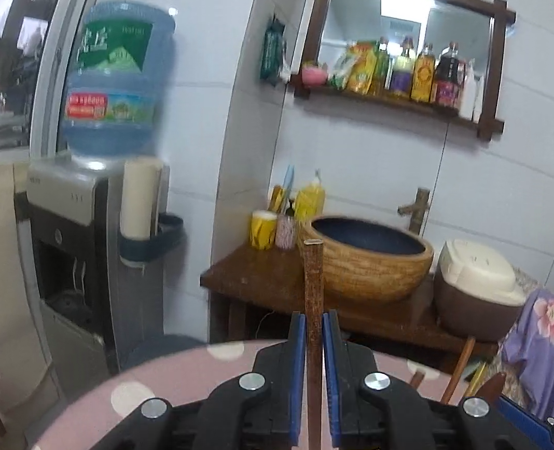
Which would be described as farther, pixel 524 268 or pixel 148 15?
pixel 524 268

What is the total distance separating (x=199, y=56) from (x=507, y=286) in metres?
0.950

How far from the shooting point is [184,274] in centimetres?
90.8

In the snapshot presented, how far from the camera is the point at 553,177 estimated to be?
2.758 ft

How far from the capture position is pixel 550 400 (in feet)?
1.593

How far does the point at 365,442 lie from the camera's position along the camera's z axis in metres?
0.060

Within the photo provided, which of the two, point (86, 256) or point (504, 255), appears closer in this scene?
point (86, 256)

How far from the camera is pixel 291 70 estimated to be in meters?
1.065

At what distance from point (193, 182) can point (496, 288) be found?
793 millimetres

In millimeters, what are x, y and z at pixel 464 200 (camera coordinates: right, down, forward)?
(658, -93, 986)

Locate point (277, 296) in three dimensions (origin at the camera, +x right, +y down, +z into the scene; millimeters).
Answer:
(-1, 172, 758)

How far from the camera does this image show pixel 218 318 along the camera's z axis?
94.3cm

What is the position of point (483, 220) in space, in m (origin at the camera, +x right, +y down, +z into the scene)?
(0.739, -0.023, 0.975)

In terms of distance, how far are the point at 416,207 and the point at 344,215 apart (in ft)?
0.786

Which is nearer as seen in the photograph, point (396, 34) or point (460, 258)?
point (460, 258)

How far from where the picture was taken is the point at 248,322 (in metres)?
0.841

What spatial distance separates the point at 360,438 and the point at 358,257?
669mm

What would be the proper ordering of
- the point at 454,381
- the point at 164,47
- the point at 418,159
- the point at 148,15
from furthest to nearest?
the point at 418,159
the point at 164,47
the point at 148,15
the point at 454,381

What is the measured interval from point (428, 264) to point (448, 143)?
0.483 m

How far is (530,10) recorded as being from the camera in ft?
2.325

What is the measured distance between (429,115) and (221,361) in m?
0.933

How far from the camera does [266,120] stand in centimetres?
101.0

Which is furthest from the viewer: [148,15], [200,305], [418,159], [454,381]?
[418,159]
